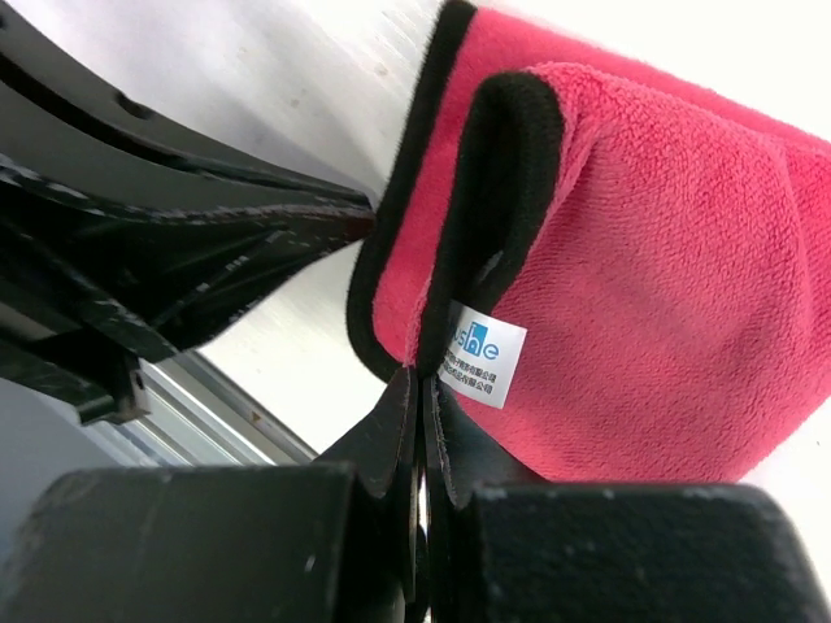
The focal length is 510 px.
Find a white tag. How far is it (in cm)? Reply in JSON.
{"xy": [483, 351], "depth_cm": 12.1}
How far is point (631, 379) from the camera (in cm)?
13.6
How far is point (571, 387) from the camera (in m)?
0.135
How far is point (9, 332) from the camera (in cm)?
10.8
